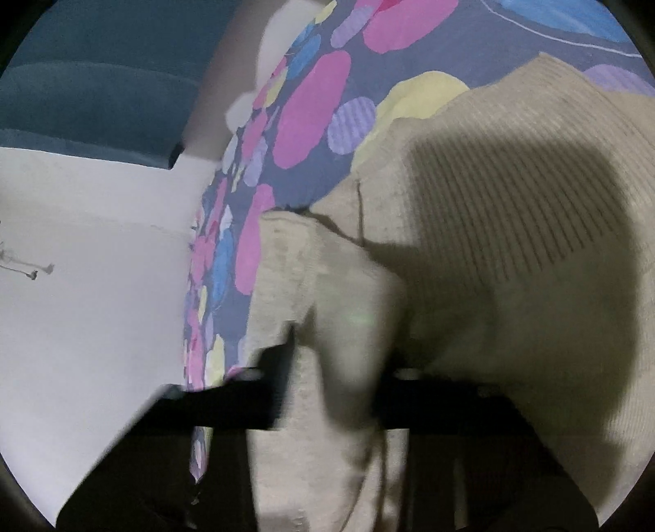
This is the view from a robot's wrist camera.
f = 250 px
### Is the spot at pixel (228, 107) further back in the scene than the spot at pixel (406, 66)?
Yep

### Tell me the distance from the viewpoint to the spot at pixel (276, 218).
About 17.7 cm.

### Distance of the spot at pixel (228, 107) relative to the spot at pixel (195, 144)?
17.6 cm or so.

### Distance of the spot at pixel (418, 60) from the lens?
11.4 cm from the camera.

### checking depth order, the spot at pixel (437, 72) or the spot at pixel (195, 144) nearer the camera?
Closer: the spot at pixel (437, 72)

